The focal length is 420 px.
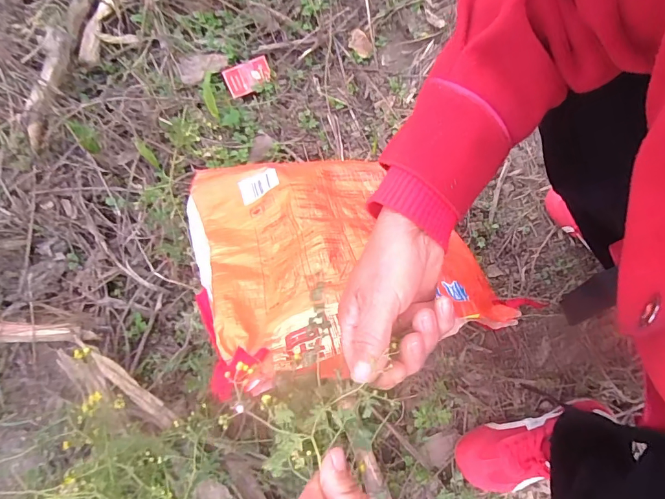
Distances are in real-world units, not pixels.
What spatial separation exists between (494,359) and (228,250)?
0.435 meters

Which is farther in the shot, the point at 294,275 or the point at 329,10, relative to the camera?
the point at 329,10

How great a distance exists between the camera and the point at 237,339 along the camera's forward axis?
41.0 centimetres

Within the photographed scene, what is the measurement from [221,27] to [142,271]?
1.567 feet

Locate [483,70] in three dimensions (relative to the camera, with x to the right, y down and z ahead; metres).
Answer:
(0.103, -0.121, 0.274)

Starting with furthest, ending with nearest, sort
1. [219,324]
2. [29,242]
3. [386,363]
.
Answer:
[29,242] > [219,324] > [386,363]

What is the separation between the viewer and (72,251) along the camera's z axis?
0.747 m

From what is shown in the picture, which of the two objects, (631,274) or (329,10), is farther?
(329,10)

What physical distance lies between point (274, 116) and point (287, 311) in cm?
47.2

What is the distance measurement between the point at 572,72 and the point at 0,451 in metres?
0.861

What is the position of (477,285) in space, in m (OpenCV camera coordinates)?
(0.169, 0.042, 0.468)

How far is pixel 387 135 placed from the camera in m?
0.752

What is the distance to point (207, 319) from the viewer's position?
0.552 m

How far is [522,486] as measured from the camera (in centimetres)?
60.1

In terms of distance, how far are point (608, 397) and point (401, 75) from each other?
0.646 m

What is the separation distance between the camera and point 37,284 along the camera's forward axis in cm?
72.0

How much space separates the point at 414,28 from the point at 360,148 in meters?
0.248

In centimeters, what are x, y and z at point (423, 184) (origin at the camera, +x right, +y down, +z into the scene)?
(6.2, -4.4, 27.6)

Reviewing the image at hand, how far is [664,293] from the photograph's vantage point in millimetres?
236

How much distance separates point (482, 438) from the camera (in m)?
0.595

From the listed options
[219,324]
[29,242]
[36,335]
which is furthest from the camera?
[29,242]

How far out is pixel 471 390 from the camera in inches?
25.42
